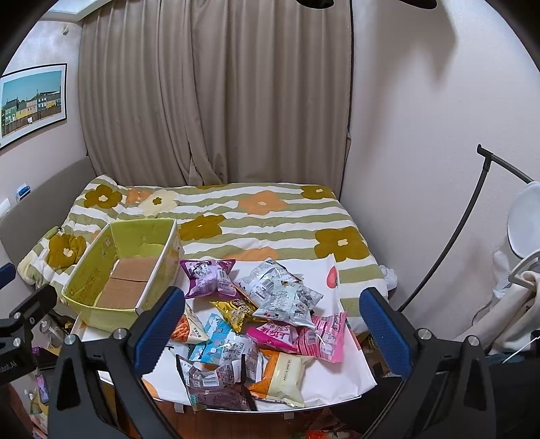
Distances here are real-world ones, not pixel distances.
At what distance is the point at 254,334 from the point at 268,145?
133.2 cm

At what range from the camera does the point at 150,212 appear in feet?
3.706

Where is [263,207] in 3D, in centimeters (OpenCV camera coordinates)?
(-4.2, -13.5, 120.8)

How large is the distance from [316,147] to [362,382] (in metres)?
1.493

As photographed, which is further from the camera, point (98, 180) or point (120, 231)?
point (98, 180)

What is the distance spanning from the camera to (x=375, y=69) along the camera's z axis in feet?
2.652

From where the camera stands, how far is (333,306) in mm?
450

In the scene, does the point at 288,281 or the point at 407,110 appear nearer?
the point at 288,281

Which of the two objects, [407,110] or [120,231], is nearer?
[120,231]

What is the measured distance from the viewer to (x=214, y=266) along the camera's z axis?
1.481 ft

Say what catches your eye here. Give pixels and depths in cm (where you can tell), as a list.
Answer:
- small white table (351,371): 29.7 cm
- green cardboard box (101,314): 28.3 cm
- green striped flower quilt (263,216): 113.2 cm
- black stand pole (463,221)

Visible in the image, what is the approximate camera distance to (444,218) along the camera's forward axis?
0.568 metres

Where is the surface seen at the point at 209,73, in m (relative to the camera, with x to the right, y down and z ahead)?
(-0.412, -1.057, 1.053)

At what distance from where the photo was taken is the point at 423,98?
552 mm

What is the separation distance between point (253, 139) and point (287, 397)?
144.8 centimetres

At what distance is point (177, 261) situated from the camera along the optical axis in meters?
0.505

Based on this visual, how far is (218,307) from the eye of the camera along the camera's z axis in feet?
1.257

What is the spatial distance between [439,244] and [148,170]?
1.944 m
